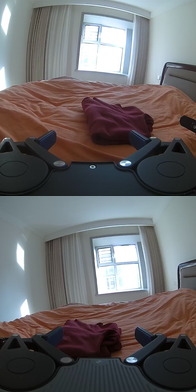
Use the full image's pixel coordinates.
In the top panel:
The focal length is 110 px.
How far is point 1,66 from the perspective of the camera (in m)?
1.459

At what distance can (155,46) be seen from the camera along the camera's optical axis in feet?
7.659

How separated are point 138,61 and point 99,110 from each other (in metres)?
2.851

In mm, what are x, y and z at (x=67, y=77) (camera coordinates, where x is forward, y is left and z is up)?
(974, 274, 186)

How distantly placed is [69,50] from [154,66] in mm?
2185

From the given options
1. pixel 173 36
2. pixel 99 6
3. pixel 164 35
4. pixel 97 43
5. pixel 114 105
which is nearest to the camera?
pixel 114 105

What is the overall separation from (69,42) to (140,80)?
2.146 metres

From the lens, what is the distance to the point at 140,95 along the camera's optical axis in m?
0.876

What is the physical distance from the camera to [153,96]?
2.700 feet

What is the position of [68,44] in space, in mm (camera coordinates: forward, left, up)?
(2624, 751, 1399)

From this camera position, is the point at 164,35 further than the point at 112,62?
No

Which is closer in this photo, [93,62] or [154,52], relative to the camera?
[154,52]

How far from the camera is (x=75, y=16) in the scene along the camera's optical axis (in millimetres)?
2389

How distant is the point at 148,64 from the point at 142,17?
4.751ft

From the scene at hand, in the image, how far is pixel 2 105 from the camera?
1.004ft

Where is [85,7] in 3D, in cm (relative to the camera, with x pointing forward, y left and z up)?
(232.6, 28.9, 247.2)

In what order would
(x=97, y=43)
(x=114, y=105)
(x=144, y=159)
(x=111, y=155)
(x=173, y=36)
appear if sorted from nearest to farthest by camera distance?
1. (x=144, y=159)
2. (x=111, y=155)
3. (x=114, y=105)
4. (x=173, y=36)
5. (x=97, y=43)

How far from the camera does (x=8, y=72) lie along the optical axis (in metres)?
1.720

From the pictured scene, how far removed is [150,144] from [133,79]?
9.934 ft

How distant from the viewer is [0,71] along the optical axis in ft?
4.747

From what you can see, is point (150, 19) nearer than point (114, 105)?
No

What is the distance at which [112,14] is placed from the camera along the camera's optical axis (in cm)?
247.0

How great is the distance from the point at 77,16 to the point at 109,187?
329.0 centimetres
